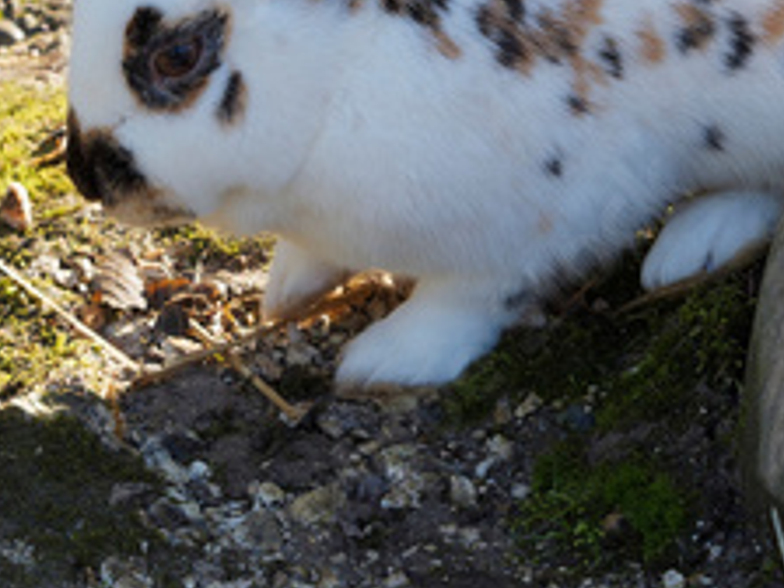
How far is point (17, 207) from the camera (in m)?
5.330
